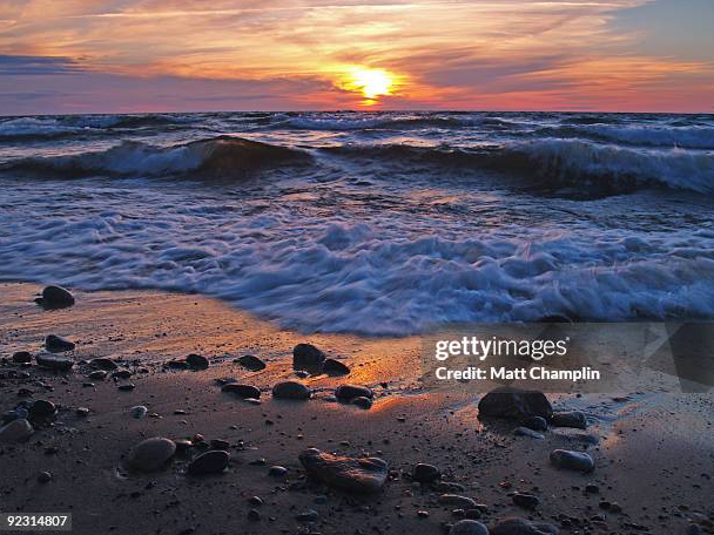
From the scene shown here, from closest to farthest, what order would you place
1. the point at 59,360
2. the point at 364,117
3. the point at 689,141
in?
the point at 59,360 → the point at 689,141 → the point at 364,117

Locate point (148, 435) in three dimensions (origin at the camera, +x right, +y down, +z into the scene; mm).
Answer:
(-873, 705, 2491)

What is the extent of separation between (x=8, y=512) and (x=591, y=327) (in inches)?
131

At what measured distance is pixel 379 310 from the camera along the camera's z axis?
4117mm

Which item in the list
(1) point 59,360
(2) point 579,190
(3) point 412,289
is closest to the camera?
(1) point 59,360

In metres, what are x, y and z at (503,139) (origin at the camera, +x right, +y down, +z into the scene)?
(3.66, -3.22, 14.90)

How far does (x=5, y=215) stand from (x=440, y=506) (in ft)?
25.3

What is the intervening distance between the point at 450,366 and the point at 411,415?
0.67 meters

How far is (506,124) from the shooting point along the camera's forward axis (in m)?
19.5

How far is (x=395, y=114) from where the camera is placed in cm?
3391

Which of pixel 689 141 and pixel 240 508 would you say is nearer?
pixel 240 508

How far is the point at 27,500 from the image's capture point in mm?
2032

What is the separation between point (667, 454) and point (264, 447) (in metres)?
1.64

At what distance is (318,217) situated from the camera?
724 centimetres

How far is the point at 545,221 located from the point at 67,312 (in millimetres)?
5194

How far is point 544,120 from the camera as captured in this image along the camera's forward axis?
2276 centimetres

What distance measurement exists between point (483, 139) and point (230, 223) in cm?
965

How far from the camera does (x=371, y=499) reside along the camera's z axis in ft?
6.73

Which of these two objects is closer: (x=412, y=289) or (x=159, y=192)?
(x=412, y=289)

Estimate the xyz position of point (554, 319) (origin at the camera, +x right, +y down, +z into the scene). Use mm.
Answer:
(1324, 350, 3984)

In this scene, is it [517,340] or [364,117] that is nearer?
[517,340]

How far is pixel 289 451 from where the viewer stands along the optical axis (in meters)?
2.40

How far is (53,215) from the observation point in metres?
7.70
